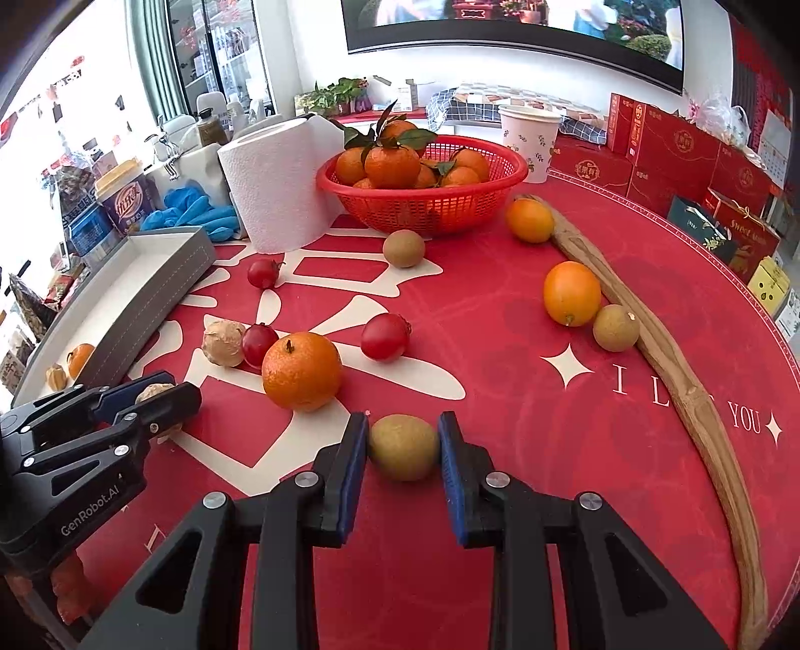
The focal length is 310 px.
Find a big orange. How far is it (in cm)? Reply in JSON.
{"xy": [301, 371], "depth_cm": 12.0}
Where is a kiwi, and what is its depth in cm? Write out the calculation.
Location: (404, 247)
Edges: (382, 249), (425, 249)
Span in pixels = 425 − 382 = 43 px
Physical span ≈ 2.7 cm
Distance from the camera = focal length × physical span ÷ span in pixels = 310 × 2.7 ÷ 43 = 19.5 cm
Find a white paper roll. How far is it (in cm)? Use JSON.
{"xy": [270, 168], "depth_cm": 17.9}
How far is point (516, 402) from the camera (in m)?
0.132
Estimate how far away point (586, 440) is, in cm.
11.5
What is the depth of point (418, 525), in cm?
10.3
